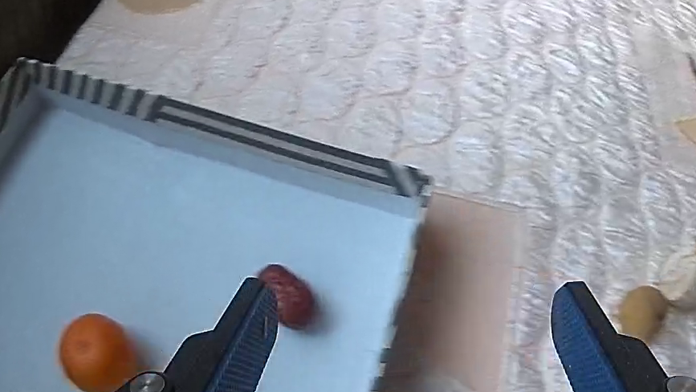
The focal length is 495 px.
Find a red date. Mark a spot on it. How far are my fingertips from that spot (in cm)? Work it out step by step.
Where the fingertips would meet: pixel (410, 299), depth: about 13.1 cm
Red date: pixel (291, 295), depth: about 18.2 cm
Ahead = object depth - fingertip depth = 18.2 - 13.1 = 5.1 cm
Right of the fingertips: about -4.6 cm
Down from the fingertips: about 1.3 cm
Straight-line distance = sqrt(ahead^2 + right^2 + down^2) = sqrt(5.1^2 + (-4.6)^2 + 1.3^2) = 7.0 cm
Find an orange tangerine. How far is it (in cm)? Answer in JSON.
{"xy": [96, 354], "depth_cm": 14.5}
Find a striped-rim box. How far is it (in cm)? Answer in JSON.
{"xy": [275, 137], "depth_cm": 20.0}
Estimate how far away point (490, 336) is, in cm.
20.2
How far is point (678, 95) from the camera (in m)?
0.309
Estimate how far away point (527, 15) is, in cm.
32.2
